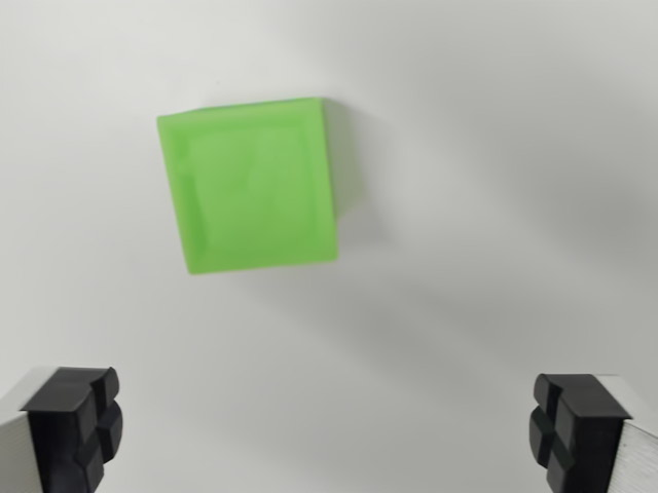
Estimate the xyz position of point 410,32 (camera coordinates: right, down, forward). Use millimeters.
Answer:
(30, -88, 212)

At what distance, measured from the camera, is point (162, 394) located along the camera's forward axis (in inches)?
10.16

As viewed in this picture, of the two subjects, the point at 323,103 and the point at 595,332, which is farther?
the point at 595,332

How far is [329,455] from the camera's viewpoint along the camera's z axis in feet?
0.878

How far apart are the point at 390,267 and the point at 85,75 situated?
6.03 inches

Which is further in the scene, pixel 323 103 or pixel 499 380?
pixel 499 380

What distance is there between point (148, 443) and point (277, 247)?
0.149 meters

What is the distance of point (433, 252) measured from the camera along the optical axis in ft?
0.779

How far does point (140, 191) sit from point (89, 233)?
0.031 metres

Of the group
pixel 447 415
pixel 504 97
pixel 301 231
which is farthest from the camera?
pixel 447 415

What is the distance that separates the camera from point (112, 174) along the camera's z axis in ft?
0.748

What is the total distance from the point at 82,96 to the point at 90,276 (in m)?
0.080

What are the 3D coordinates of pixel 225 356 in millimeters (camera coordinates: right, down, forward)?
(-54, 53, 252)

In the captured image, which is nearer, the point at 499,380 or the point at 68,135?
the point at 68,135

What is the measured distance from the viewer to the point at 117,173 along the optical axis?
22.8cm

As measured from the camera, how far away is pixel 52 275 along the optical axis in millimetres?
241

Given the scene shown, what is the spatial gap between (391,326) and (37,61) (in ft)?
0.624

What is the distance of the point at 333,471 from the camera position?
0.887 ft

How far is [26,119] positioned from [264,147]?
0.119m

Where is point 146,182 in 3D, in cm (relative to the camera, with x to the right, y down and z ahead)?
(-8.4, -2.9, 22.9)

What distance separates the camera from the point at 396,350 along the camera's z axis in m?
0.251

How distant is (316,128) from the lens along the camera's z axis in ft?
0.566

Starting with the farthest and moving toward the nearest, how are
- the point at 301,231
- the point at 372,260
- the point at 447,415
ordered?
the point at 447,415 > the point at 372,260 > the point at 301,231
